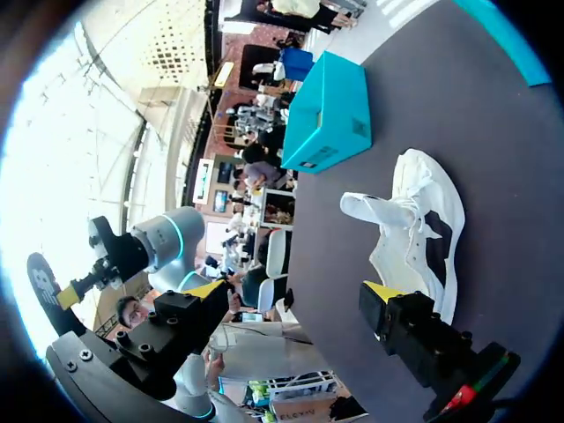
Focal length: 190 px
Q: Tell me the distance from the camera to the teal box @ (x=330, y=109).
A: ~0.369 metres
Q: Tell me the distance from the camera to the shoe @ (x=423, y=229).
A: ~0.180 metres
Q: Tell me the distance from the camera to point (x=156, y=181).
A: ~4.824 metres
Q: Tell me the distance from the camera to point (x=159, y=131).
A: ~4.507 metres
Q: Tell me the distance from the camera to point (x=337, y=294).
A: ~0.490 metres
